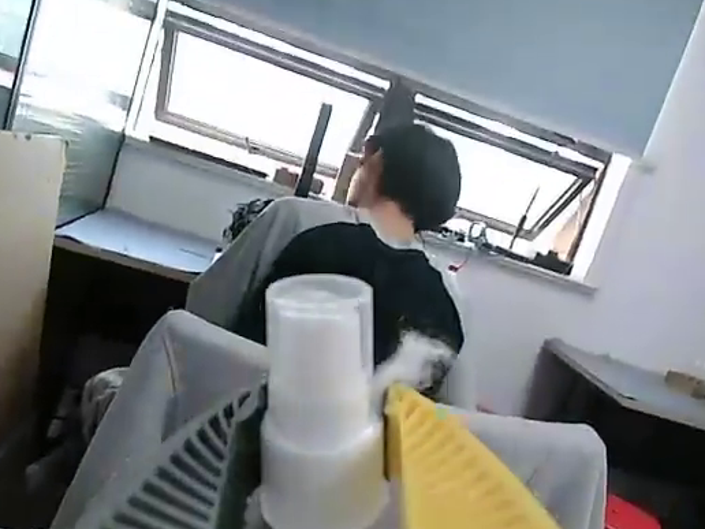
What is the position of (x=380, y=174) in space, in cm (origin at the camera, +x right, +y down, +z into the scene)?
(4.3, -13.9, 95.3)

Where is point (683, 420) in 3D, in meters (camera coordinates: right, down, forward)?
(1.028, 0.484, 1.943)

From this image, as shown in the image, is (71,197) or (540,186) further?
(540,186)

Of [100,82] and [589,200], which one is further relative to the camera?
[589,200]

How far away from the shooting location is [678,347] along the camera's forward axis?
252.2 cm

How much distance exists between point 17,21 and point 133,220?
959 millimetres

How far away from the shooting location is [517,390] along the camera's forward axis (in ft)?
8.298

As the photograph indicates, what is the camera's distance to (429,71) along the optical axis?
2206mm

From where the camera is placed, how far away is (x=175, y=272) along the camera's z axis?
161.8cm

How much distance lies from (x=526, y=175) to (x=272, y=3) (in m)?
1.148

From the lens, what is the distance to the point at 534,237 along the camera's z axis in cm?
249.9

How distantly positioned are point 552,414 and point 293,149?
1496 millimetres

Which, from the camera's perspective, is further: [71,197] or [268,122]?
[268,122]

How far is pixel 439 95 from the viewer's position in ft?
7.358

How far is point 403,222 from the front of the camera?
0.950 m

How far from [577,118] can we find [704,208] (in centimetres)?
65.5

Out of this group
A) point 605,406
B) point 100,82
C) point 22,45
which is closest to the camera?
point 22,45

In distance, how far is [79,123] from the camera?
1.641 meters

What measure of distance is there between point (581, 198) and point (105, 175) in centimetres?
178.6

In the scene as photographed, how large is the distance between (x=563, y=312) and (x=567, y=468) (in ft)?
6.531

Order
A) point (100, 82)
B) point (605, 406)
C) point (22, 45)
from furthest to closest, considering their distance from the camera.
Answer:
point (605, 406)
point (100, 82)
point (22, 45)

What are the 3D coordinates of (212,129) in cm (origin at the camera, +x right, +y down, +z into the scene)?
(-52.0, -50.2, 228.4)

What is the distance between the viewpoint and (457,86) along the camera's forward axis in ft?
7.305
